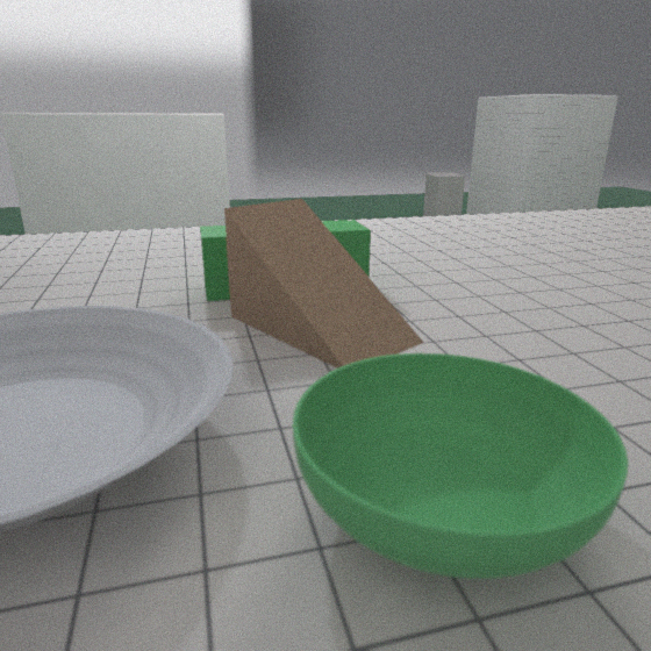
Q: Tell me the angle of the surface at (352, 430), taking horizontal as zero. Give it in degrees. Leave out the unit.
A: 42
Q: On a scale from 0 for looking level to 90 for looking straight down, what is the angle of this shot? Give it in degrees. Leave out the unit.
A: 22
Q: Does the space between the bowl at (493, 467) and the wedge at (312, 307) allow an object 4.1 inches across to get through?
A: No.
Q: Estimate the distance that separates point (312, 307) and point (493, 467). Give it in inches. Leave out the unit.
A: 4.6
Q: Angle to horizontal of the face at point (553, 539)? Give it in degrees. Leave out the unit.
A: 88
